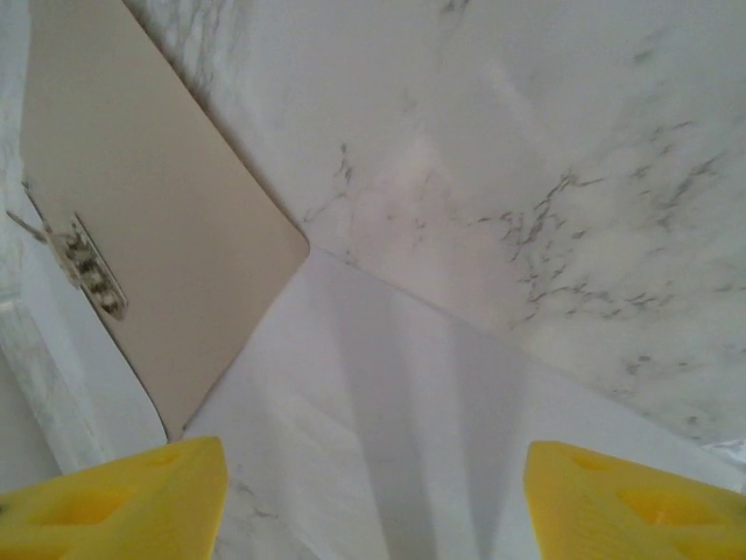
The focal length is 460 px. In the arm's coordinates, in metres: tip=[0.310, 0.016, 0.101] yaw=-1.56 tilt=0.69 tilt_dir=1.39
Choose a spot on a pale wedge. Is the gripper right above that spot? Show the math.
Pale wedge: pixel (385, 386)
Where the gripper would land: (539, 325)
Offset right in the image ~ -0.068 m
Offset up in the image ~ -0.049 m
Image right, in the arm's axes = (cos(yaw), sin(yaw)) = (cos(-1.56), sin(-1.56)) = (0.011, -1.000)
Image up, in the arm's axes = (-sin(yaw), cos(yaw)) = (1.000, 0.011)
Move = offset right * image right + offset up * image up = -0.068 * (0.011, -1.000) + (-0.049) * (1.000, 0.011) = (-0.050, 0.067) m
Target = tip + move = (0.310, 0.016) + (-0.050, 0.067) = (0.260, 0.083) m
Distance to move = sqrt((-0.050)**2 + 0.067**2) = 0.084 m
Lined up (within 0.02 m)? 0.084 >= 0.02, so no
